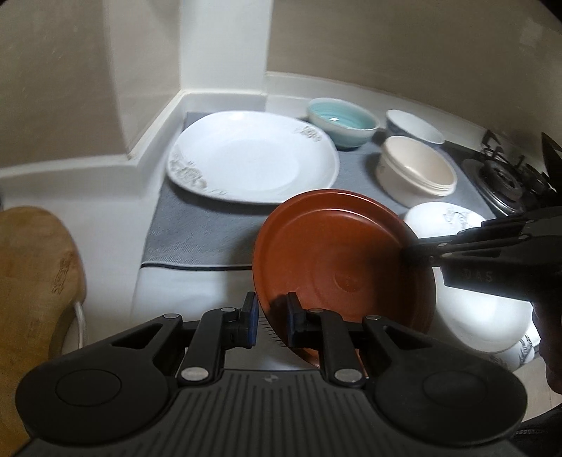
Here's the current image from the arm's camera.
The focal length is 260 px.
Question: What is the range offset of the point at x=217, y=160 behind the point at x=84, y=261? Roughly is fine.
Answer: About 0.11 m

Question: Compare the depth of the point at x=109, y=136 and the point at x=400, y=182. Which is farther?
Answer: The point at x=400, y=182

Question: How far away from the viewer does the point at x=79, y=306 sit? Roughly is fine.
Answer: About 0.17 m

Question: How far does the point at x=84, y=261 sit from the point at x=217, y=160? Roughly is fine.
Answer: About 0.20 m

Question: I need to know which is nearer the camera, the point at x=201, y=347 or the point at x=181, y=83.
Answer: The point at x=201, y=347

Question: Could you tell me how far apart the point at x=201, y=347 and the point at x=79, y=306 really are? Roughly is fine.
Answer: About 0.18 m

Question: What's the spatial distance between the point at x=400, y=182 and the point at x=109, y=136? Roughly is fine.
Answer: About 0.34 m

